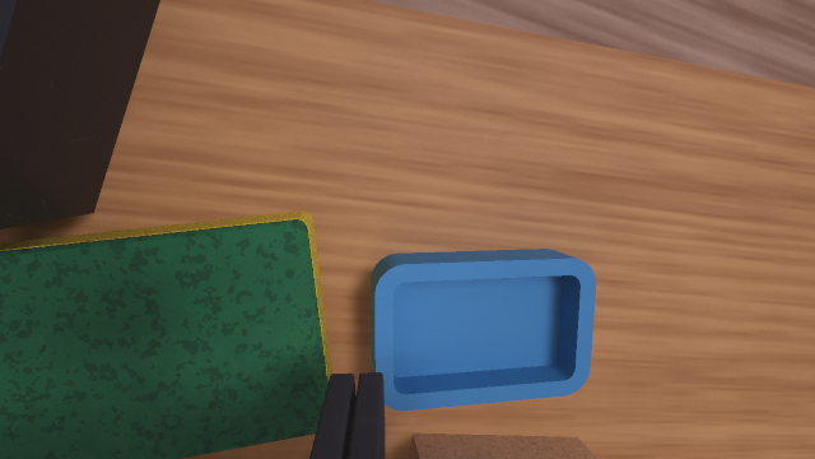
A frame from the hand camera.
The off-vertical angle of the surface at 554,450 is 0°.
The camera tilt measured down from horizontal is 78°.
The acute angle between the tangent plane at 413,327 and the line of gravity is 90°.
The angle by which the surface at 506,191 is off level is 0°.
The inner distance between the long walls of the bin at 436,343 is 0.043 meters.
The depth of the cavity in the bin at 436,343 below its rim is 0.013 meters.
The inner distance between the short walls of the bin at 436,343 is 0.074 meters.
